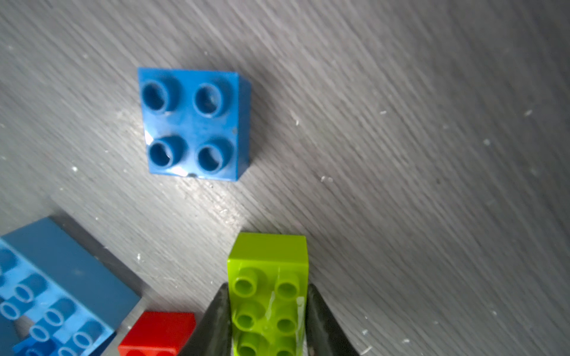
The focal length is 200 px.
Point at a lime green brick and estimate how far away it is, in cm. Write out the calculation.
Pixel: (268, 260)
Opposite edges: (229, 294), (306, 294)
Apparent size = 306 − 229 = 77 px
Real size ≈ 3.1 cm
Depth = focal length × real size / apparent size = 200 × 3.1 / 77 = 8.1 cm
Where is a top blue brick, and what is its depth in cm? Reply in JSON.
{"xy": [194, 104], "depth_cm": 5.8}
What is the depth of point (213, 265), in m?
0.101
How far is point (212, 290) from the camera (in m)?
0.106
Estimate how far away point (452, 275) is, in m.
0.089
